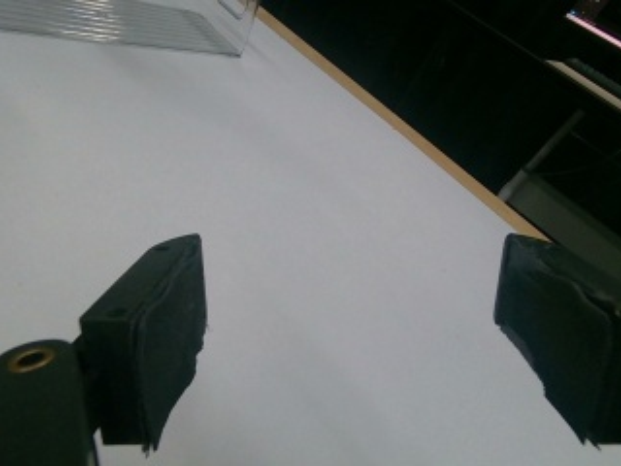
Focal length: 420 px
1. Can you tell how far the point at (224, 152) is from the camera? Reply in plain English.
The point at (224, 152) has a depth from the camera of 30.2 centimetres.
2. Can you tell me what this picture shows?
A robot gripper's two dark jaws are held open over a mostly empty white tabletop, with a clear ridged plastic item at the far left and a dark area beyond the table's edge.
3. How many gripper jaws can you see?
There are two gripper jaws in view.
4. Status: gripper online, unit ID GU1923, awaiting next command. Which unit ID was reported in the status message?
GU1923
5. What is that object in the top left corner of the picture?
It is a clear, see-through plastic item with a ridged surface, a bit like a tray or rack.
